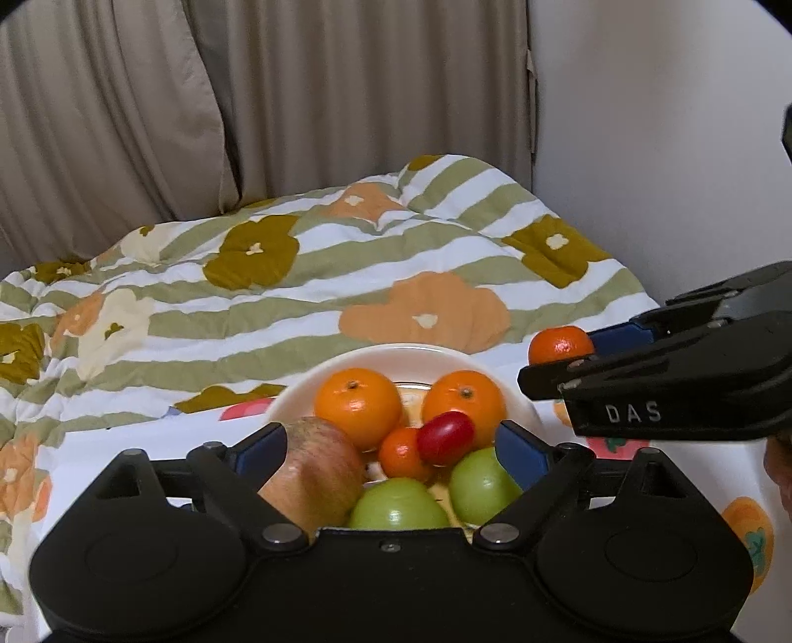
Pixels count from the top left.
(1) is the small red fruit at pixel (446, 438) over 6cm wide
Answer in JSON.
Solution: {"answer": false}
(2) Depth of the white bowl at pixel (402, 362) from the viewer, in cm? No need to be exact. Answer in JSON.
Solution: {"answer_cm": 29}
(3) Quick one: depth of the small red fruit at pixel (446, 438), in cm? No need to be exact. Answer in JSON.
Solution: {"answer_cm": 20}
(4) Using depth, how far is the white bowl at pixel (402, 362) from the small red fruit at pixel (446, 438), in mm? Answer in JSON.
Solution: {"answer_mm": 100}
